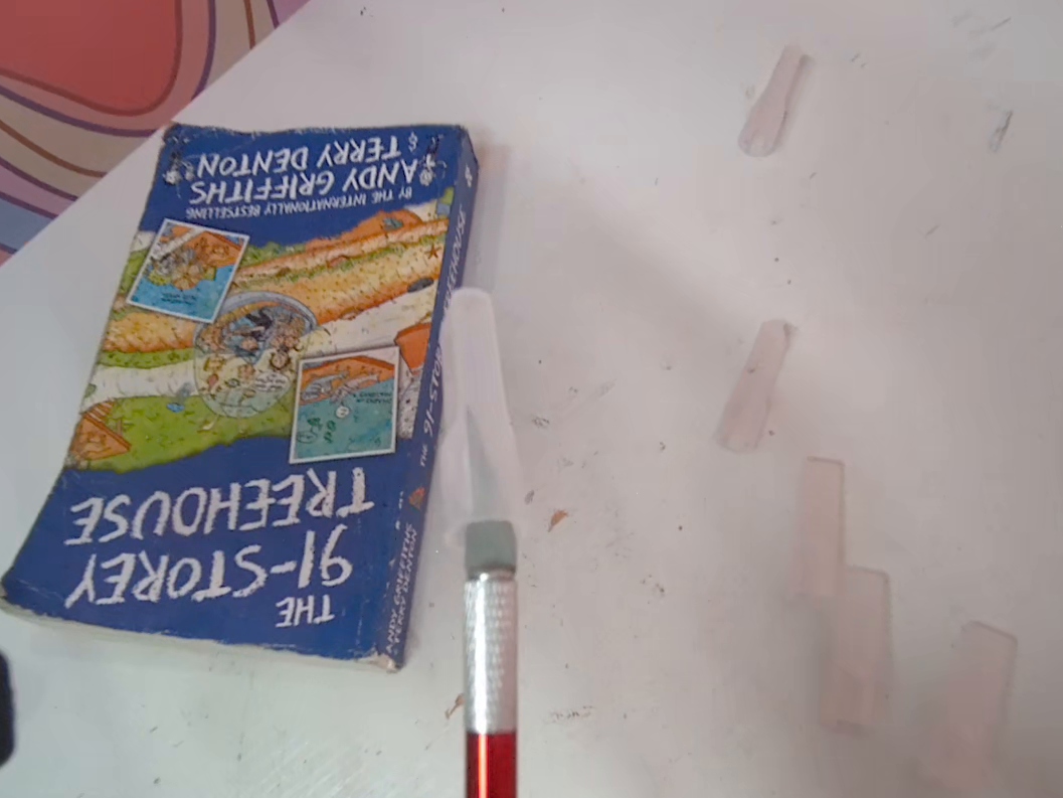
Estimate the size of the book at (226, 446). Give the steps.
Real span: about 19.5 cm
Edges: (197, 639), (275, 133)
Span in pixels = sqrt((275 - 197)^2 + (639 - 133)^2) = 512 px
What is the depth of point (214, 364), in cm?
25.1
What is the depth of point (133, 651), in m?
0.254
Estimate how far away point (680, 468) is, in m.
0.223
